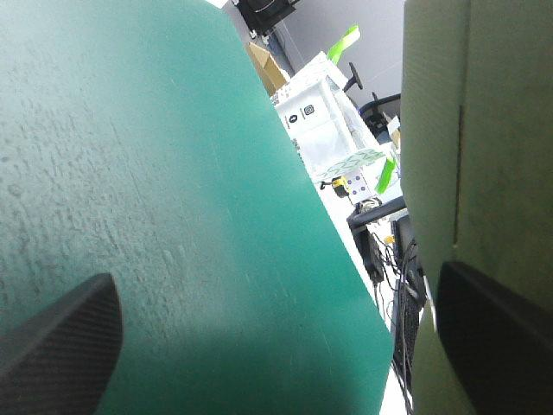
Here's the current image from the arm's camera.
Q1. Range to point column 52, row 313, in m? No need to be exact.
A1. Point column 52, row 313 sits about 0.09 m away.

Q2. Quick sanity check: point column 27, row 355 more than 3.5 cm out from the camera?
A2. yep

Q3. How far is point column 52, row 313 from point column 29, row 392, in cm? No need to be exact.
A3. About 2 cm.

